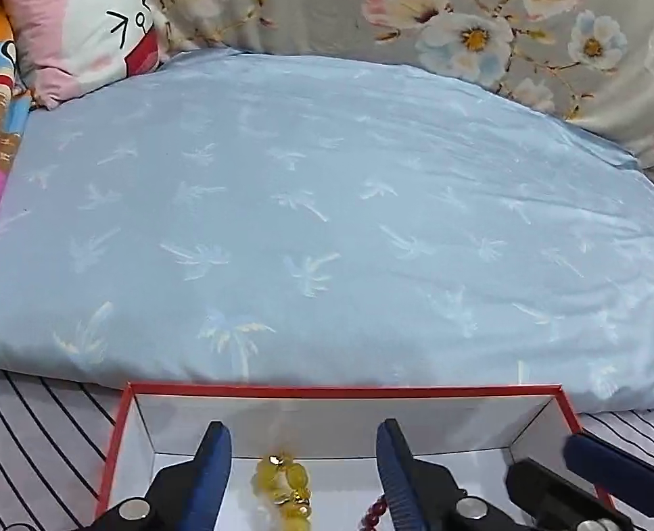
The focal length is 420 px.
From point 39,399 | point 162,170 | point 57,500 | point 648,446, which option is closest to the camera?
point 57,500

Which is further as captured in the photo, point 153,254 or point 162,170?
point 162,170

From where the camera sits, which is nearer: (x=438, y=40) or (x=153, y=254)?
(x=153, y=254)

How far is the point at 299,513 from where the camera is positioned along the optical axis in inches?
7.17

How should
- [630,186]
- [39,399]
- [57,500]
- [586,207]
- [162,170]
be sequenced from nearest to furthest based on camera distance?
1. [57,500]
2. [39,399]
3. [162,170]
4. [586,207]
5. [630,186]

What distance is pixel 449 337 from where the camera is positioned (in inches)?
10.34

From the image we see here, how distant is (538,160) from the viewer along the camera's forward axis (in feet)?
2.193

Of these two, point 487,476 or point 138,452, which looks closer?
point 138,452

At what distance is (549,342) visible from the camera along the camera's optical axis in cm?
27.5

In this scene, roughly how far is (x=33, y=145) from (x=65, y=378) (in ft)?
1.136

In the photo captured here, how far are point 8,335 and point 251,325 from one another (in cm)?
15.4

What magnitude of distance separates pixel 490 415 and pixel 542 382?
66mm

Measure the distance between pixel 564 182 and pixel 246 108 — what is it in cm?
51.8

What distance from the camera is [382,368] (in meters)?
0.233

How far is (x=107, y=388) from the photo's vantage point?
0.220 m

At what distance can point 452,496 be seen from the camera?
0.253ft

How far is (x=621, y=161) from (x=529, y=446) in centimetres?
102.2

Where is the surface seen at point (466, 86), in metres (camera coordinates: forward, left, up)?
(0.877, -0.328, 0.426)

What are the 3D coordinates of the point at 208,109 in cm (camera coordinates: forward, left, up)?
(53.1, 15.8, 21.9)

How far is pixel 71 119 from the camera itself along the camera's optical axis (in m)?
0.468

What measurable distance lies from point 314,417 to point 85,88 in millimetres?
645

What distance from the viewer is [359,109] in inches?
25.28

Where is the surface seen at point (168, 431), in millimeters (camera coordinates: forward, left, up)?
(183, 79, -81)
